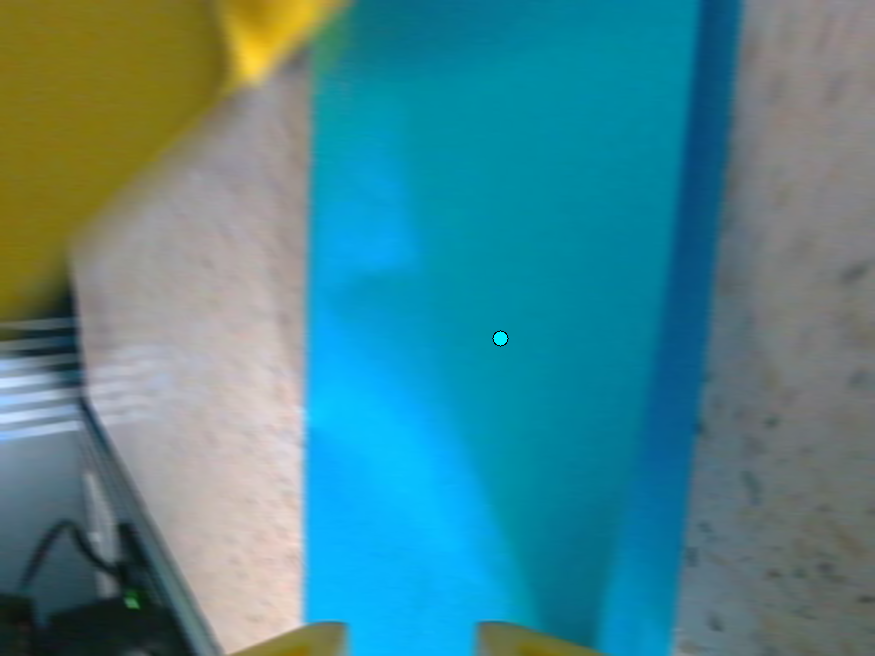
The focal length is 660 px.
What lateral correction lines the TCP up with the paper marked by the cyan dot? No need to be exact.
The lateral offset of the paper marked by the cyan dot from the gripper fingertips is 15 mm to the right.
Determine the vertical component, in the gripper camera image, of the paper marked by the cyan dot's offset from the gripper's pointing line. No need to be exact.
For the arm to point straight at the paper marked by the cyan dot, its up/down shift in the gripper's own frame is 34 mm up.
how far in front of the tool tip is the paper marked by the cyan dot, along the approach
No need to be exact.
In the pointing direction, the distance still to close between the jaws and the paper marked by the cyan dot is 37 mm.
